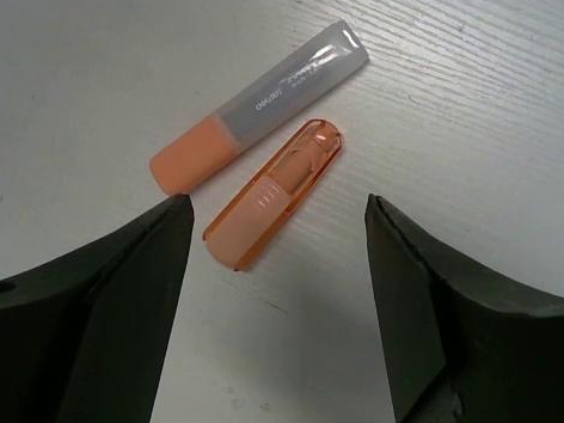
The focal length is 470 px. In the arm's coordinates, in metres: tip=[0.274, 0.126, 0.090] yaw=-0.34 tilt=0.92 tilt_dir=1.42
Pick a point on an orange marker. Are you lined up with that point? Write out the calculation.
Orange marker: at (251, 219)
Spot straight below the gripper: (323, 191)
Offset right in the picture ~ -0.032 m
Offset up in the picture ~ -0.012 m
Picture right, in the arm's axes = (cos(yaw), sin(yaw)) = (cos(-0.34), sin(-0.34)) = (0.943, -0.333)
Picture up, in the arm's axes = (-sin(yaw), cos(yaw)) = (0.333, 0.943)
Move = offset right * picture right + offset up * picture up = -0.032 * (0.943, -0.333) + (-0.012) * (0.333, 0.943) = (-0.034, -0.001) m
Goal = tip + move = (0.274, 0.126) + (-0.034, -0.001) = (0.240, 0.125) m
Distance to move = sqrt((-0.034)**2 + (-0.001)**2) = 0.034 m
Lined up (within 0.02 m)? 0.034 >= 0.02, so no
